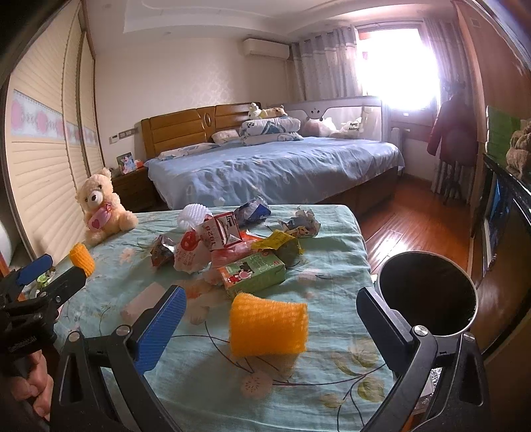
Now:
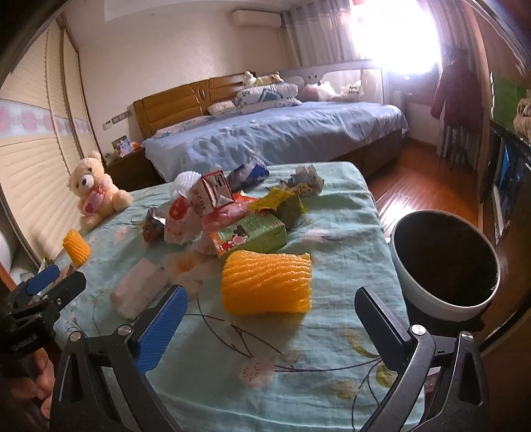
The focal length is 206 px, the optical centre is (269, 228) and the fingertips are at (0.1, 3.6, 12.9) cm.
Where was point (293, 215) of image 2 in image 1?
[292, 255]
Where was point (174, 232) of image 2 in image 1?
[184, 261]
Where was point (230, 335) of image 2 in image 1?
[235, 355]
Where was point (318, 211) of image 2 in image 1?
[313, 252]
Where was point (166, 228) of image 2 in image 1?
[177, 257]
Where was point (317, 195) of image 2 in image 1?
[314, 237]
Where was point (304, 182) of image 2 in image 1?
[303, 226]
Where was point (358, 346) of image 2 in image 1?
[343, 366]
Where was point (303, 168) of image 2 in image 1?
[302, 212]
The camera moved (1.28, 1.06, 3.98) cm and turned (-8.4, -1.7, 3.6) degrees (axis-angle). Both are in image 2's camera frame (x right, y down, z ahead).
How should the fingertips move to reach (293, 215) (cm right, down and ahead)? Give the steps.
Match in image 1: (292, 255)
Lens distortion: small
With the camera's turn undone = (292, 255) rotated by (8.4, 1.7, -3.6) degrees = (299, 223)
Disparity in y = 223 - 215 = 8 px, too small to triangulate
Depth ≈ 28.2 cm
Right of the camera = (x - centre x) * depth / focal length = (293 - 269) * 28.2 / 206 = 3.3 cm
Down from the camera = (y - centre y) * depth / focal length = (215 - 228) * 28.2 / 206 = -1.8 cm
From the fingertips = (right, down, depth) - fingertips = (3.3, -1.8, 28.2) - (0.1, 3.6, 12.9) = (3.2, -5.4, 15.3) cm
Between the fingers? no
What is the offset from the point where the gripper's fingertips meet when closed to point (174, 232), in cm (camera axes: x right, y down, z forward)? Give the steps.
Match in image 1: (184, 261)
Lens distortion: too large to triangulate
Depth ≈ 27.5 cm
Right of the camera ≈ -13.7 cm
Down from the camera ≈ 0.5 cm
From the fingertips = (right, down, depth) - fingertips = (-13.7, 0.5, 27.5) - (0.1, 3.6, 12.9) = (-13.8, -3.1, 14.6) cm
Between the fingers? no
